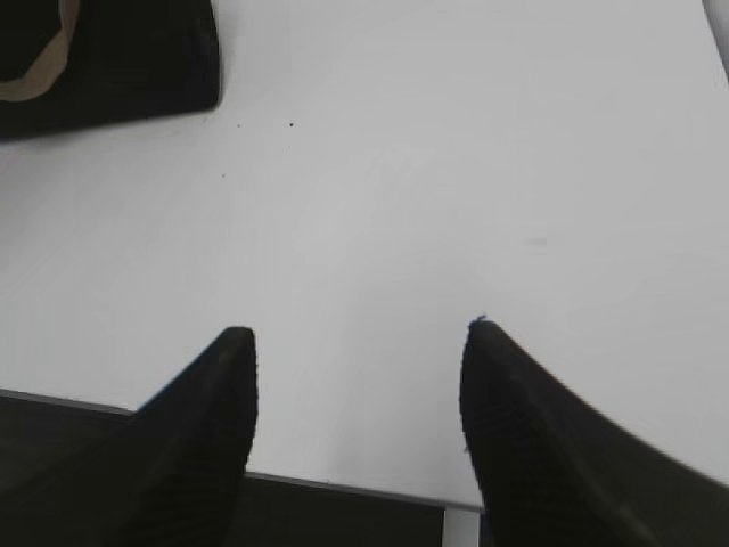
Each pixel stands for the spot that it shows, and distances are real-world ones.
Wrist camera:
Query: distance between the spot at column 549, row 262 and the spot at column 6, row 238?
Result: Approximately 35.7 cm.
Query: So how far away from us is the spot at column 292, row 470 in this picture?
Result: Approximately 29.7 cm.
Query: Tell me the distance from the viewpoint to the spot at column 6, row 238.
Result: Approximately 37.2 cm.
Query: What is the distance between the camera and the spot at column 549, row 262?
Result: Approximately 36.6 cm.
Query: does the camera sit more than 20 cm from the spot at column 39, row 185
Result: Yes.
Query: Please report the distance between the lens and the spot at column 284, row 348.
Result: Approximately 33.3 cm.
Query: please estimate depth for the spot at column 679, row 285
Result: Approximately 35.9 cm.
